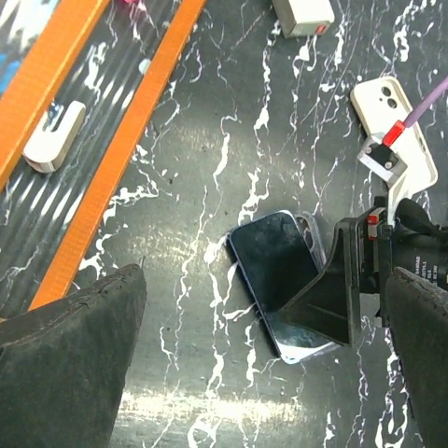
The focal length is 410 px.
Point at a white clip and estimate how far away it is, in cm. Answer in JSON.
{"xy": [49, 144], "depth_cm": 32.4}
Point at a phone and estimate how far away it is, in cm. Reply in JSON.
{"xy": [268, 245], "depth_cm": 41.0}
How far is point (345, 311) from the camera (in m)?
0.314
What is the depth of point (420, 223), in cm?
32.2
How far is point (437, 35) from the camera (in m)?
0.583
